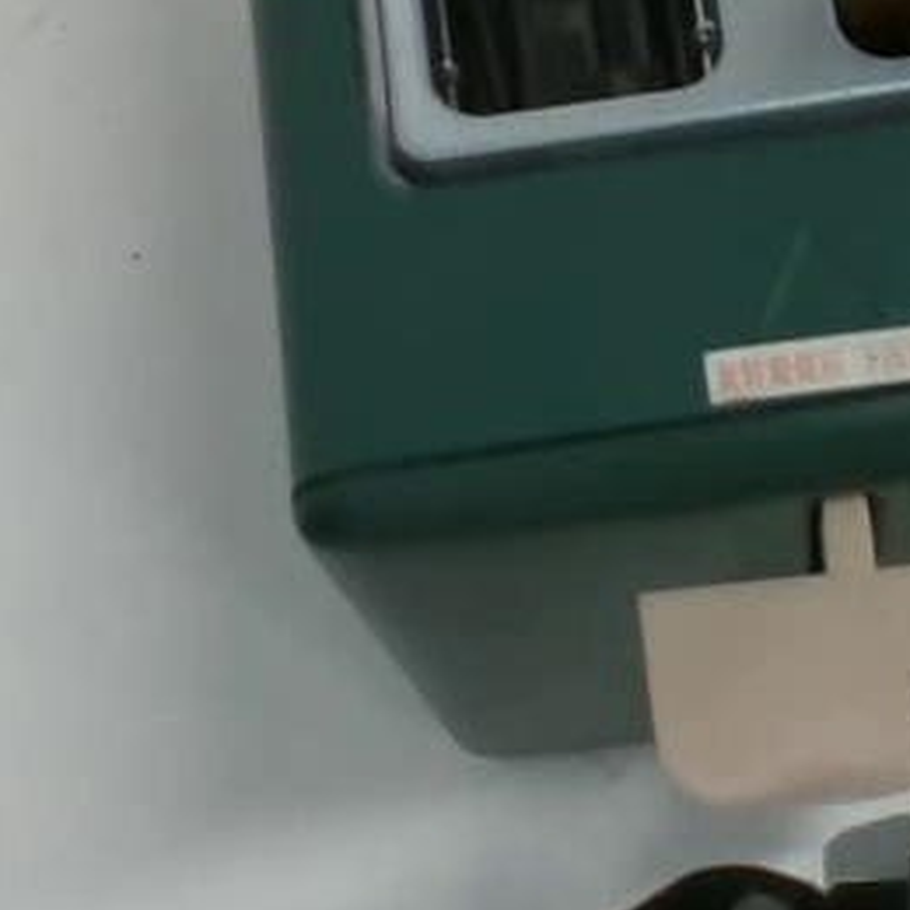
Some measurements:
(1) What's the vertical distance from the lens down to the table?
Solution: 0.378 m
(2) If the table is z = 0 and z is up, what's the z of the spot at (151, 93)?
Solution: 0.000 m
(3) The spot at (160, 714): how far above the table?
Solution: 0.000 m
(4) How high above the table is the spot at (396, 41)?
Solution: 0.159 m
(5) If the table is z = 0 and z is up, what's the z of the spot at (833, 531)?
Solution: 0.145 m
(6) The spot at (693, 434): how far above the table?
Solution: 0.158 m
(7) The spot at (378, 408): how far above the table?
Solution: 0.158 m
